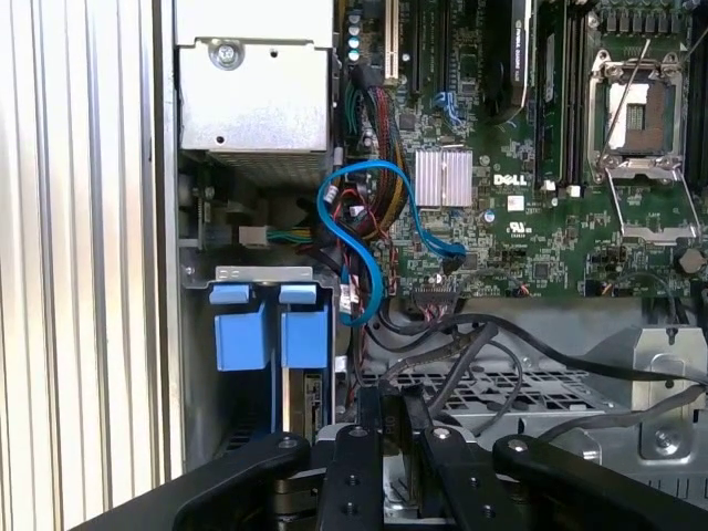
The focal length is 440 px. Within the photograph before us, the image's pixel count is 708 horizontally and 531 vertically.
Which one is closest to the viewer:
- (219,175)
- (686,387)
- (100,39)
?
(219,175)

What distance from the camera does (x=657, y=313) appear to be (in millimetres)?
366

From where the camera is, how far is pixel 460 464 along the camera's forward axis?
9.0 cm

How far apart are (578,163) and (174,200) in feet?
0.956

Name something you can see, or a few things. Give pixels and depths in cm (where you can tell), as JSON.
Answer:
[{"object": "dark wire", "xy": [438, 354]}, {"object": "motherboard", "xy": [499, 221], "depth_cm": 34.4}]

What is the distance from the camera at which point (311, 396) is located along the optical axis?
210 millimetres

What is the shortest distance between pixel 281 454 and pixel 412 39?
0.320 meters

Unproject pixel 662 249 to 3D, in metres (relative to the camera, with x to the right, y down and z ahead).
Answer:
(0.254, -0.018, 0.356)

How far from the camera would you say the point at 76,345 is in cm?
34.4

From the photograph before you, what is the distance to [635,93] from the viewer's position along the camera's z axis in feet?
1.119

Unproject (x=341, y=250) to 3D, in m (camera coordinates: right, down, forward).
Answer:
(-0.008, -0.014, 0.285)

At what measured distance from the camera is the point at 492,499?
76mm

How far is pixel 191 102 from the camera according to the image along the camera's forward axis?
0.183m

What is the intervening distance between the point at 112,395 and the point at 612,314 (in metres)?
0.418

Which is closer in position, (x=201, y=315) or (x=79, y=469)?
(x=201, y=315)

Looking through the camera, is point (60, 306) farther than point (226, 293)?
Yes

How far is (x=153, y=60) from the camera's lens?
33.9 cm

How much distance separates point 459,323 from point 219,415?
0.609ft
